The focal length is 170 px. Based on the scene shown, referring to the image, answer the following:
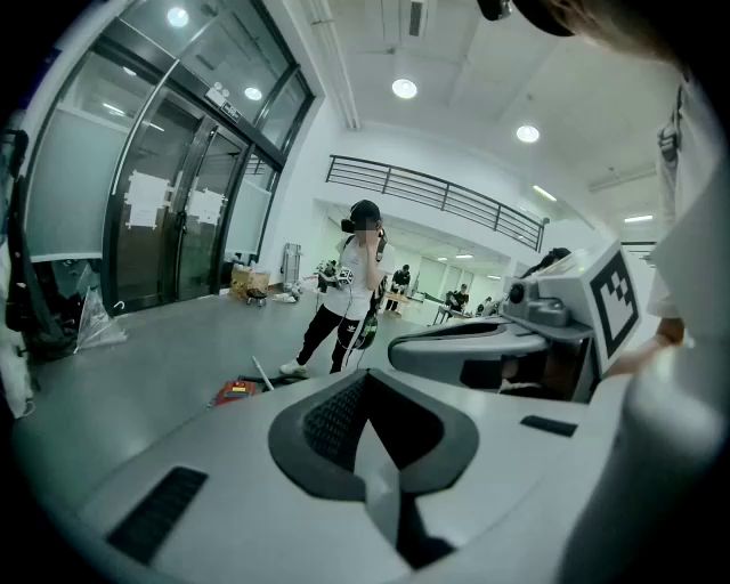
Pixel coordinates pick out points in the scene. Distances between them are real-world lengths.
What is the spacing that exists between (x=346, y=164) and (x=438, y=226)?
2846 millimetres

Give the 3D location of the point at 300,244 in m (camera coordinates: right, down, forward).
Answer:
(-1.718, -1.108, 4.252)

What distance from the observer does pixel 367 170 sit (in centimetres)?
392.6

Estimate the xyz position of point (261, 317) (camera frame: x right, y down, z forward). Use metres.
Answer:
(-1.486, 0.434, 2.206)

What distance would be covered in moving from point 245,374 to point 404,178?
187.33 inches

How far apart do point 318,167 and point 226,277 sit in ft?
11.009

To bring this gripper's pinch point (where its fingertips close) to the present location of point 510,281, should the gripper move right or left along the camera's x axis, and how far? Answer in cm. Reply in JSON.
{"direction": "right", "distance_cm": 355.8}

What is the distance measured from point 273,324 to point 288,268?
1.922m

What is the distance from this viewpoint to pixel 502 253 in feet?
12.715

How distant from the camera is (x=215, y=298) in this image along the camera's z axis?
219.8 centimetres

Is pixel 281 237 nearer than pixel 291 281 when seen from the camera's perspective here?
Yes

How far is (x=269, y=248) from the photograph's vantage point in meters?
3.133

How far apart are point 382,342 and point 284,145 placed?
428.5 centimetres

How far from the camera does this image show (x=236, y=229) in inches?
95.62

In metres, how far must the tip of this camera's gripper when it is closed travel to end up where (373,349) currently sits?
2.451

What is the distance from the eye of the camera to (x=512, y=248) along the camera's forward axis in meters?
3.840

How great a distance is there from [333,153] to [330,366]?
16.478ft

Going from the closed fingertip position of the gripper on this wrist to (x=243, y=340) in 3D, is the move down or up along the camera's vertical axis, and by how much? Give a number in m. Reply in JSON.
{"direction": "down", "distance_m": 0.526}

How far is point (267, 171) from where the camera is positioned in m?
2.649

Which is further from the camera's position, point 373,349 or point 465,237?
point 465,237

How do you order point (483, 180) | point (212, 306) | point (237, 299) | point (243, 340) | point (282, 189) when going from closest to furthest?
point (243, 340), point (212, 306), point (237, 299), point (282, 189), point (483, 180)

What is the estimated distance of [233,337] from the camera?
5.163ft

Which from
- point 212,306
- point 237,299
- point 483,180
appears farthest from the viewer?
point 483,180

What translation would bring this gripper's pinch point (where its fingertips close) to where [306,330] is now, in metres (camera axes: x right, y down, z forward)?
(-0.864, 0.558, 2.219)

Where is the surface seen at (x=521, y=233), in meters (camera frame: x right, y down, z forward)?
(4.381, -1.526, 3.778)

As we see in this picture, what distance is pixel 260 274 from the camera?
9.035ft

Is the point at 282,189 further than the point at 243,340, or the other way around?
the point at 282,189
